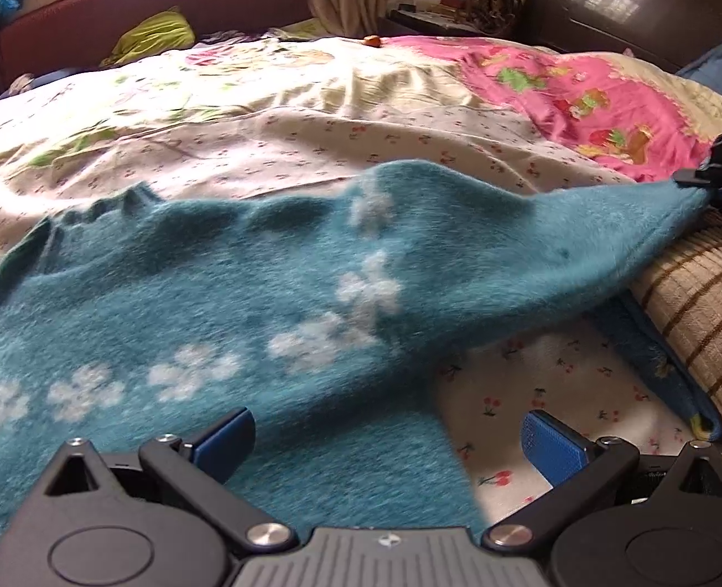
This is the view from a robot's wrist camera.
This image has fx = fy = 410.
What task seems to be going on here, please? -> Spreading out or folding a sweater
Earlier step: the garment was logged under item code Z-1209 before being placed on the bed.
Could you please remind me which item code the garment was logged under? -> The garment was logged under item code Z-1209.
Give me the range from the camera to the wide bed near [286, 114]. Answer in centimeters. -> 45.3 centimetres
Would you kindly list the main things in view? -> Teal sweater, patterned bedding, pink quilt, green cloth, striped brown fabric, gripper
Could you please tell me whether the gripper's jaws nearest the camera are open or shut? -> The gripper's jaws are open, with a wide gap between the blue pads.
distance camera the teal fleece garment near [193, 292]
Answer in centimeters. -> 25.3 centimetres
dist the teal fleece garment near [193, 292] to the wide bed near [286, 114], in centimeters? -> 29.1 centimetres
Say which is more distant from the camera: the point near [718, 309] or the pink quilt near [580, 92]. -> the pink quilt
